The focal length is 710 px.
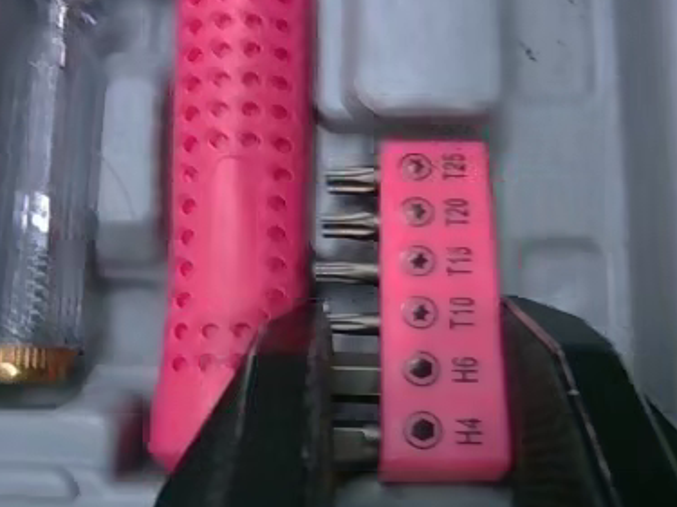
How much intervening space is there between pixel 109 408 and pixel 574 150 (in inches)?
3.15

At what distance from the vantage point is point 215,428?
0.069 meters

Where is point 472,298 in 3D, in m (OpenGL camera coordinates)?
(0.018, -0.006, -0.092)

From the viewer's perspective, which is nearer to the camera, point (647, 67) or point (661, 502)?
point (661, 502)

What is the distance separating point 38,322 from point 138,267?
0.056 feet

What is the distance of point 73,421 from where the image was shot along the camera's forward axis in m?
0.095

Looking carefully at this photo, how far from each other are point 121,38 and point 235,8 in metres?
0.030

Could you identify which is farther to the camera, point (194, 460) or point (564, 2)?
point (564, 2)

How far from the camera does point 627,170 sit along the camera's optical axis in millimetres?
110

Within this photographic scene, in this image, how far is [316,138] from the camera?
11.0 cm

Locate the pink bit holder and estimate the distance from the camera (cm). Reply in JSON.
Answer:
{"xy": [439, 224], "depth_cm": 9.7}

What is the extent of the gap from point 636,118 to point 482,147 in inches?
1.04

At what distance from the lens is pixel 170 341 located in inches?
3.83

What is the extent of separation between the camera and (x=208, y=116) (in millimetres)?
100

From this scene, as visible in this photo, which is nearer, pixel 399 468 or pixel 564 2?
pixel 399 468

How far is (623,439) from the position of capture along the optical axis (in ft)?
0.207

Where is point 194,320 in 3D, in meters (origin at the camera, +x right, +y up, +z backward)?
(-0.019, -0.009, -0.096)

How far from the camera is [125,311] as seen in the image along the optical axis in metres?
0.116
